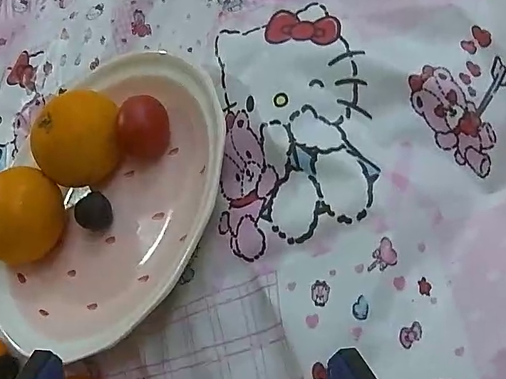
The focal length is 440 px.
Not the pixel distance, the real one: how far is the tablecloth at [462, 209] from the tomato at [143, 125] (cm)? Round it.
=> 17 cm.
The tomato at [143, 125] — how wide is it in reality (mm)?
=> 31 mm.
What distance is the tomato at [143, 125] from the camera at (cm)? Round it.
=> 24 cm.
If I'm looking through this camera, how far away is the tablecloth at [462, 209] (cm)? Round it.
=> 16 cm.
